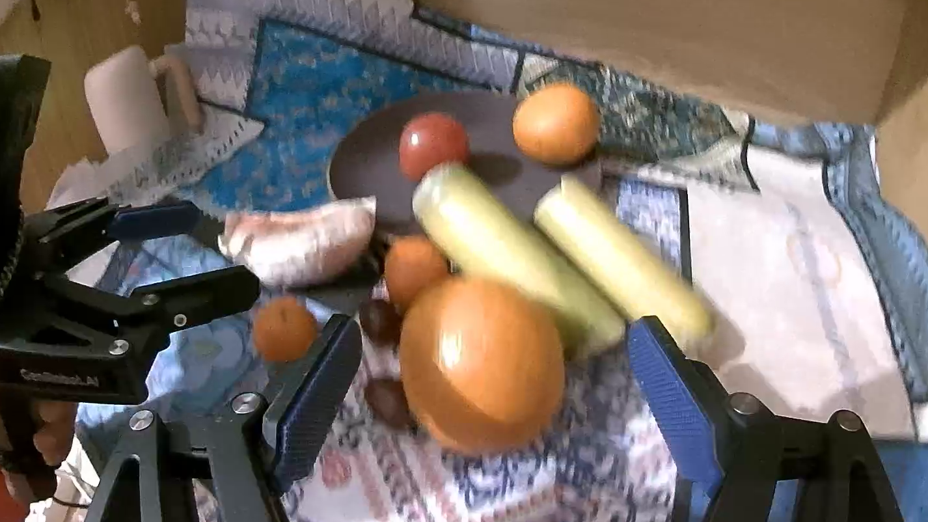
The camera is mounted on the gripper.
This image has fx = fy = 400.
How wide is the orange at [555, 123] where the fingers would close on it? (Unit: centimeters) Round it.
Looks like 6 centimeters.
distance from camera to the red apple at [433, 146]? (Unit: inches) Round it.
I'd say 10 inches.
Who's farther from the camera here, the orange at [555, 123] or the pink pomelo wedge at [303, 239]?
The orange is the farther one.
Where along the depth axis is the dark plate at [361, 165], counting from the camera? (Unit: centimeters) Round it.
It's 28 centimeters away.
